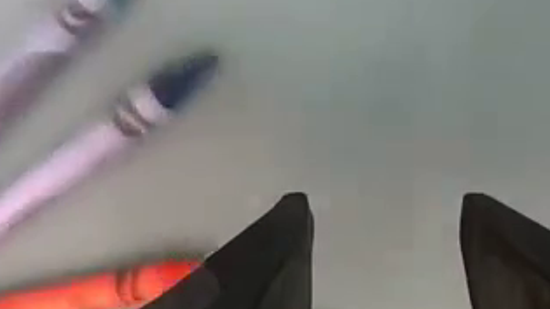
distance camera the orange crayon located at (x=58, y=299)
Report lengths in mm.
about 141 mm

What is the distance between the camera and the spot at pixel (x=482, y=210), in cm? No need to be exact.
about 9 cm

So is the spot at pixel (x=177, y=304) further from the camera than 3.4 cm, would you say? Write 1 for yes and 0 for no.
1

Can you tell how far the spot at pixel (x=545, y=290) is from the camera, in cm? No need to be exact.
about 7 cm

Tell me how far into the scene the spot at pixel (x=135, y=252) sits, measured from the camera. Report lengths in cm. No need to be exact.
about 13 cm

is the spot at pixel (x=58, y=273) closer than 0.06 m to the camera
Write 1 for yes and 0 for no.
0

